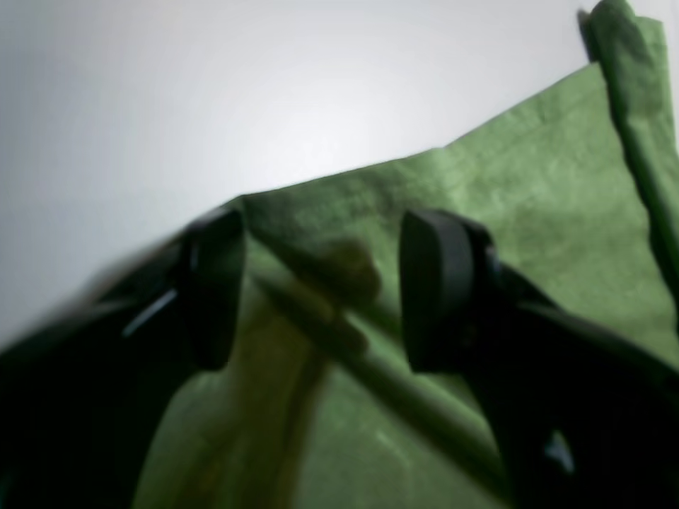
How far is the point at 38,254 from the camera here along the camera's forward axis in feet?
0.333

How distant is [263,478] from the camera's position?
0.405 feet

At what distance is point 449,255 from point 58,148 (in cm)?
11.0

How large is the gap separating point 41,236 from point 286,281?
0.231 ft

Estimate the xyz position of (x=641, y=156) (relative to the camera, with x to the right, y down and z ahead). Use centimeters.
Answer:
(18.8, -6.1, 24.5)

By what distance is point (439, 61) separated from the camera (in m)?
0.179

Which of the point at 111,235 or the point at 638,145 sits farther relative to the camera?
the point at 638,145

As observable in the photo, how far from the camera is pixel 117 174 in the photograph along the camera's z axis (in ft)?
0.368

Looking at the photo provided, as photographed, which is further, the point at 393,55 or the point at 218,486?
the point at 393,55

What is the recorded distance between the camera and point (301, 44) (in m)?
0.145

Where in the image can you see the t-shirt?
(502,234)

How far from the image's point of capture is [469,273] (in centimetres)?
8.3

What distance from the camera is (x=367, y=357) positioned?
13.2 cm

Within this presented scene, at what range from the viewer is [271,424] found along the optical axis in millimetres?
120

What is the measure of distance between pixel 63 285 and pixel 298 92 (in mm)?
100

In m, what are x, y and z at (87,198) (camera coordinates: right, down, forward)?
(-0.073, -0.016, 0.108)

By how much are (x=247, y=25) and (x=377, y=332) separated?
0.386ft

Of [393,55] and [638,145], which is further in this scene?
[638,145]
